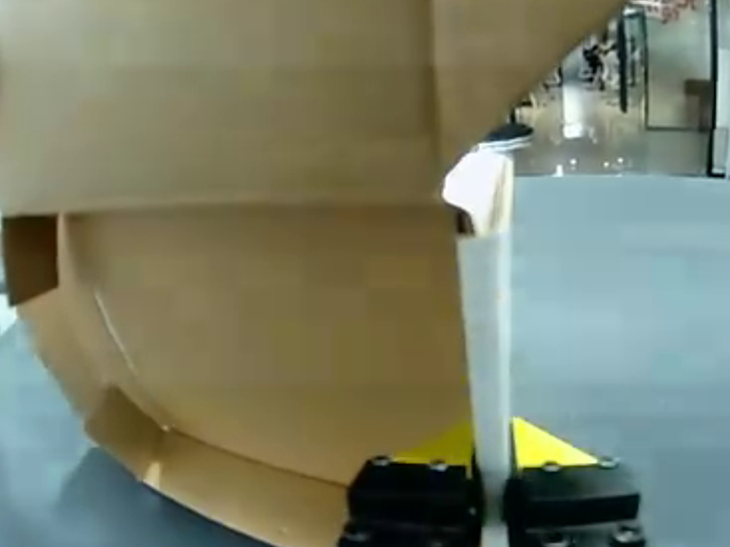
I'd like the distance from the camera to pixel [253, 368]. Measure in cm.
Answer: It's roughly 14.1 cm from the lens.
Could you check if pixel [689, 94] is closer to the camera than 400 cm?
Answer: yes
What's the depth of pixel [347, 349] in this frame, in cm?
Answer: Depth: 11.7 cm.
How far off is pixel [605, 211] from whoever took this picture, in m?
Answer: The camera is 0.382 m from pixel [605, 211].
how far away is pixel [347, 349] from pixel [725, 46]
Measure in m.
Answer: Just about 3.421 m.
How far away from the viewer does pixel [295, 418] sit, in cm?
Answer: 14.9 cm.
